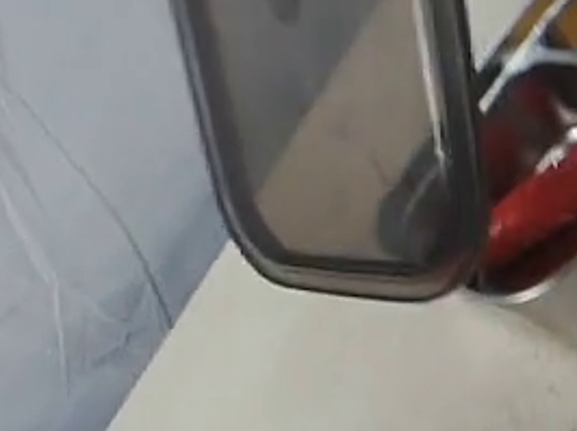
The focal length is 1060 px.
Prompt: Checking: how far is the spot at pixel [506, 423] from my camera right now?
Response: 48.6 cm

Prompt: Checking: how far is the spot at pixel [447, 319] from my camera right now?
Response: 56.1 cm

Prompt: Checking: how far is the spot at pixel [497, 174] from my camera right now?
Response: 56.6 cm

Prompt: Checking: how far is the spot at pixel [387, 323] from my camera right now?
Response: 59.6 cm

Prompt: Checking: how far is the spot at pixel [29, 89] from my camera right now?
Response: 76.2 cm

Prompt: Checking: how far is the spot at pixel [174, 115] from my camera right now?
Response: 82.3 cm

